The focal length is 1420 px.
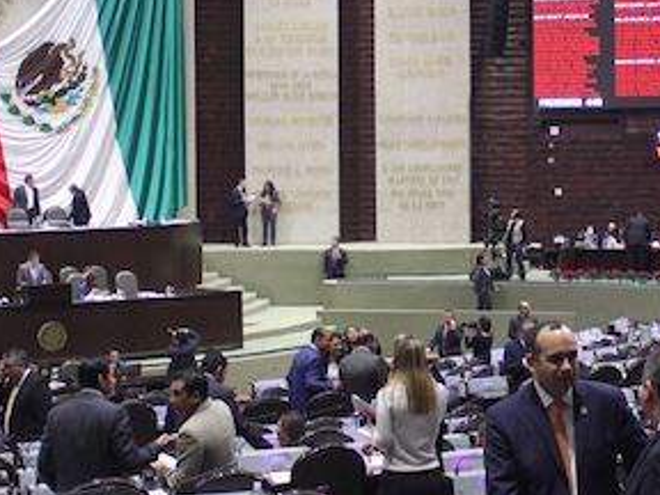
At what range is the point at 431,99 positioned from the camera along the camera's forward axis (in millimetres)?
22613

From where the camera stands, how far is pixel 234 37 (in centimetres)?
2293

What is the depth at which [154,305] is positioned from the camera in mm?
16505

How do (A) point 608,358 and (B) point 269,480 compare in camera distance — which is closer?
(B) point 269,480

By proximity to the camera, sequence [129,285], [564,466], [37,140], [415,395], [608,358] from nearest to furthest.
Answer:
[564,466] < [415,395] < [608,358] < [129,285] < [37,140]

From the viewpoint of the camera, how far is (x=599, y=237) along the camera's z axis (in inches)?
862

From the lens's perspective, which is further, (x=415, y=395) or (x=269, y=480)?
(x=269, y=480)

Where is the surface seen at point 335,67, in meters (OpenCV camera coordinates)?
(0.09, -2.87, 22.62)

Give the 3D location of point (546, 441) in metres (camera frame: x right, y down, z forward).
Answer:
(0.70, 0.62, 4.59)

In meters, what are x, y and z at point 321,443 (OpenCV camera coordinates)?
(-0.04, 1.10, 8.05)

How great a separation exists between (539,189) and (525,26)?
8.49ft

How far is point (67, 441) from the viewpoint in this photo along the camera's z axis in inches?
278

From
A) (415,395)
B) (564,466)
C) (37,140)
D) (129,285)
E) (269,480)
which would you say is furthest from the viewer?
(37,140)

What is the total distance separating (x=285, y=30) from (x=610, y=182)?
5.69 m

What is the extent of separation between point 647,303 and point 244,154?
7100 mm

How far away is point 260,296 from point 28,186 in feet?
12.3

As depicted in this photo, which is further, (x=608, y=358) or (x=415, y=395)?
(x=608, y=358)

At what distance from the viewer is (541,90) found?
2215 cm

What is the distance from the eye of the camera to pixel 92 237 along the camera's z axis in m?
17.9

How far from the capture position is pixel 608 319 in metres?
19.6

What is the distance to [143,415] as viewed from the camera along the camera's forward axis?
992 cm

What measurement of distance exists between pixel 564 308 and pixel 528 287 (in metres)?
0.59

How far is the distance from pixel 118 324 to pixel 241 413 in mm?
6355
